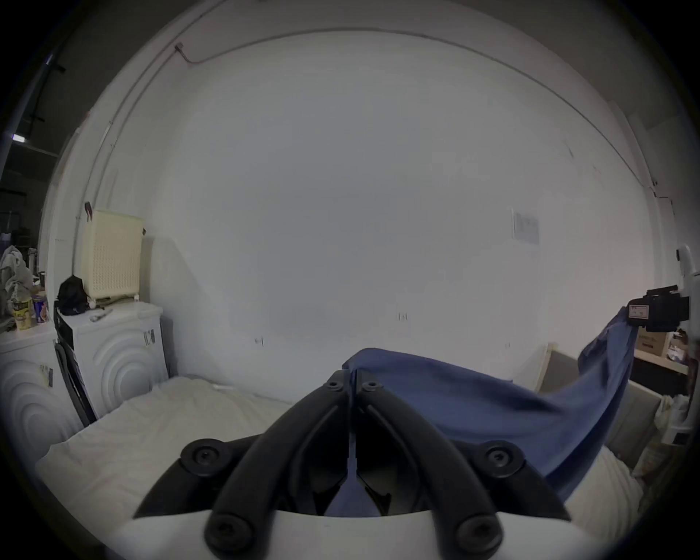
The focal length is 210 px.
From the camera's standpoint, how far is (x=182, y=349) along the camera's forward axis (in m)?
0.940

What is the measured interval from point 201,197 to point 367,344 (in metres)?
1.177

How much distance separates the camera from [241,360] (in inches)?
36.03

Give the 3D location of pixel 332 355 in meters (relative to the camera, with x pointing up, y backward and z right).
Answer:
(-0.335, -0.892, -0.080)

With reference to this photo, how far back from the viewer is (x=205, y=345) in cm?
92.8

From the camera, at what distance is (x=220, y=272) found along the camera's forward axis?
913mm

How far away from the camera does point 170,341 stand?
941 millimetres

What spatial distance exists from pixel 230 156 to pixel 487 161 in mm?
1408

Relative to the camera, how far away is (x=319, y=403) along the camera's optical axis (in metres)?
0.076

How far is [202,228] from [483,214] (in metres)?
1.454

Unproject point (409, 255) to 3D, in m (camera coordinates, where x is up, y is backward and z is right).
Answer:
(0.108, -0.872, 0.256)

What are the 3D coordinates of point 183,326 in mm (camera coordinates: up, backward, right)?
(-263, -936, -965)

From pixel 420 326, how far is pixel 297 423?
892 mm

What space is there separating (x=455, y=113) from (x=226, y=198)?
4.459 feet

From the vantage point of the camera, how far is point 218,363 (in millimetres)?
924

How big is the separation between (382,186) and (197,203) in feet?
3.300

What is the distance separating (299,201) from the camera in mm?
883

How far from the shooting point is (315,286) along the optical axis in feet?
2.918
